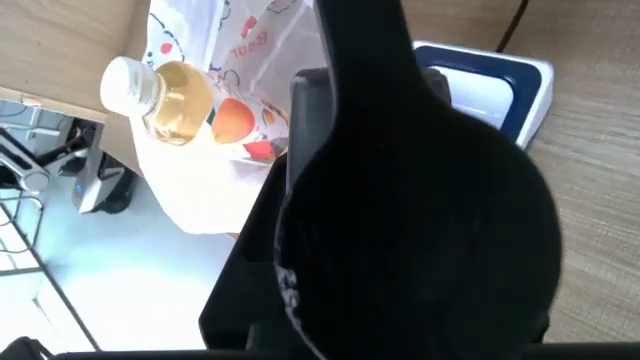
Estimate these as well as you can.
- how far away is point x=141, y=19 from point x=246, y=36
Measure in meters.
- 0.323 meters
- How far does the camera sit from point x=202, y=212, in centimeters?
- 31.4 centimeters
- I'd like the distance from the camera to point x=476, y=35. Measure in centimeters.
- 26.6 centimeters
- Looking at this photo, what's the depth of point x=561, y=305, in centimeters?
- 21.3 centimeters
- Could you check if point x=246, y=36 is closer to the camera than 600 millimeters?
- Yes
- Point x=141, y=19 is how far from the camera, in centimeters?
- 56.6 centimeters
